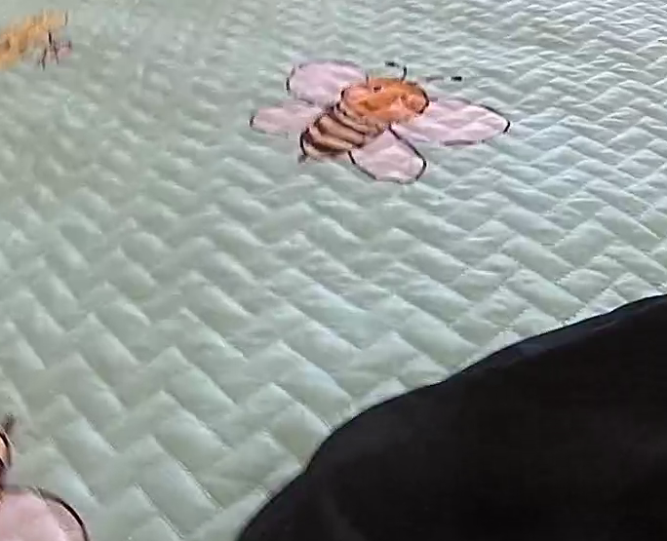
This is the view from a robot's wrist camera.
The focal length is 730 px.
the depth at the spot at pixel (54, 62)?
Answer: The camera is 52.7 centimetres from the spot at pixel (54, 62).
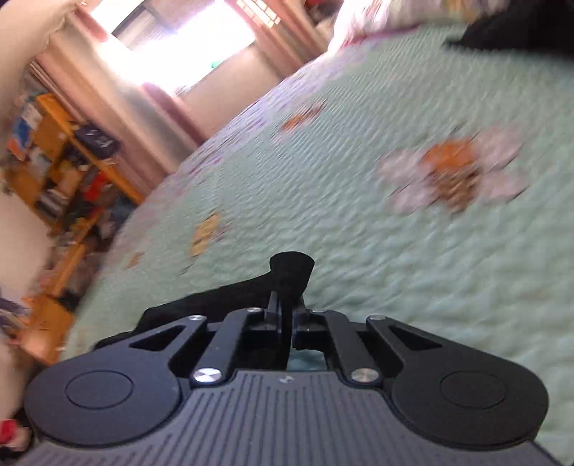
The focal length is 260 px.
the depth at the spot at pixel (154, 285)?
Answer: The camera is 45.4 centimetres from the spot at pixel (154, 285).
